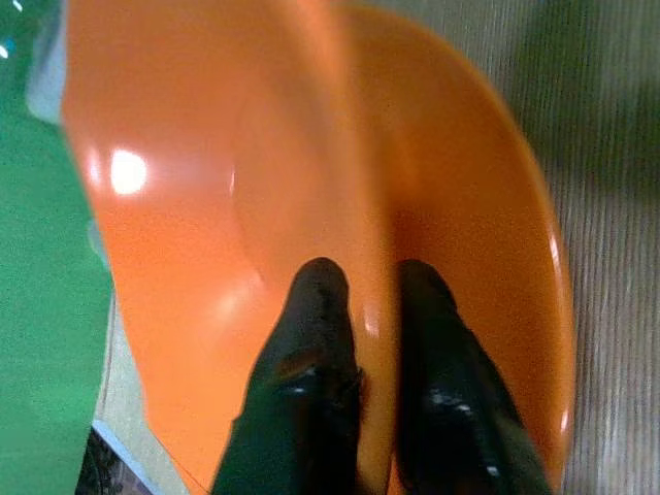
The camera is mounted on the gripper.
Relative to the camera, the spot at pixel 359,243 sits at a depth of 74 mm.
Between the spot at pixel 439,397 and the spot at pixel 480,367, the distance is 8 mm.
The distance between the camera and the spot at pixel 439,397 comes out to 59 mm.
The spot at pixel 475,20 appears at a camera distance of 125 mm.
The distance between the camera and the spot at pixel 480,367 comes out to 62 mm.
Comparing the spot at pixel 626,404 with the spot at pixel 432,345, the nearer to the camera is the spot at pixel 432,345.
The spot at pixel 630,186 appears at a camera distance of 98 mm.
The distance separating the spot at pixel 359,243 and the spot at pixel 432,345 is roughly 21 mm.
